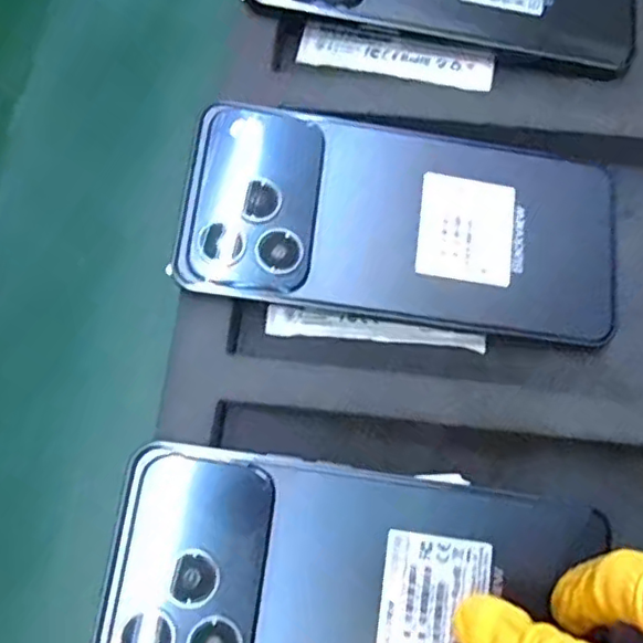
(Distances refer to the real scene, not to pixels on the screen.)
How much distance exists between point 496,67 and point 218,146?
0.128 metres

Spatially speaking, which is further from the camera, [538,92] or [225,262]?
[538,92]

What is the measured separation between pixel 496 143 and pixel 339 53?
0.276 feet

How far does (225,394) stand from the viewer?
0.233 m

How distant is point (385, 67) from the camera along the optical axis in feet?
0.945

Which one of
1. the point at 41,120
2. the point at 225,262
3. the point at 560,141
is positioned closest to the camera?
the point at 225,262

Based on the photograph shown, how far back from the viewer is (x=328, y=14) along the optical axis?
0.266 metres

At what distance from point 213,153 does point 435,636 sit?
0.597 feet

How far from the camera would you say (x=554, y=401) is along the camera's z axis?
231 millimetres

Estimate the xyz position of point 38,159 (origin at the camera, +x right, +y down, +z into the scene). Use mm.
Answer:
(-124, -71, 290)

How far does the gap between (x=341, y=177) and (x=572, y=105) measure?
0.102 metres

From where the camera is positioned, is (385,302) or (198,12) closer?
(385,302)

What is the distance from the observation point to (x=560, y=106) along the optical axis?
0.883ft

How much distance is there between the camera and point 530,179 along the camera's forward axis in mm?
257

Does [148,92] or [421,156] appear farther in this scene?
[148,92]

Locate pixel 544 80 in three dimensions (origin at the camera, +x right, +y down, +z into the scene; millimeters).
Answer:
(95, -103, 281)

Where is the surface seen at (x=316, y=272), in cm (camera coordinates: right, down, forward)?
(-0.2, -1.8, 23.8)

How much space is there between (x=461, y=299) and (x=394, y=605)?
108 mm

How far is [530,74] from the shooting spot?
0.283 metres

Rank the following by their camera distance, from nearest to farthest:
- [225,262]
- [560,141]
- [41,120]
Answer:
[225,262] → [560,141] → [41,120]

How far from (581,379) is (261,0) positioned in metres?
0.192

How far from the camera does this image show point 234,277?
0.756 ft

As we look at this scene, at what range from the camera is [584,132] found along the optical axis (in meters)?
0.254
